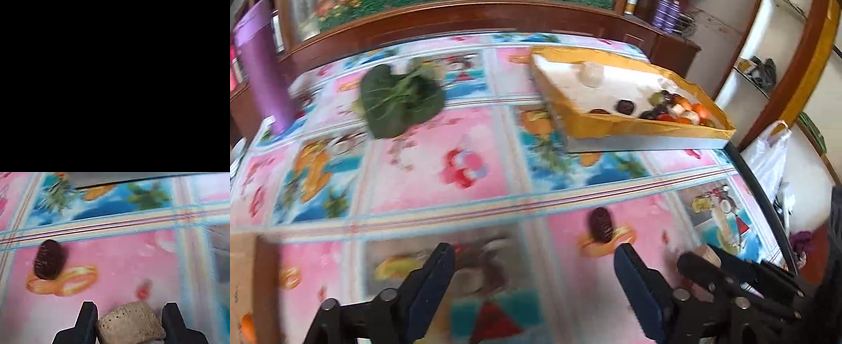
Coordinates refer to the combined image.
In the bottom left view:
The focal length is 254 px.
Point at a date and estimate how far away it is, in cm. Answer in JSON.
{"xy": [49, 262], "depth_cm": 16.0}
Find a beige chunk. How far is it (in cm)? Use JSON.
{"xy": [131, 332], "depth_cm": 10.4}
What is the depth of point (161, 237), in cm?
17.0
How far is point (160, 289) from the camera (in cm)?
14.7
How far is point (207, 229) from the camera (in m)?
0.17
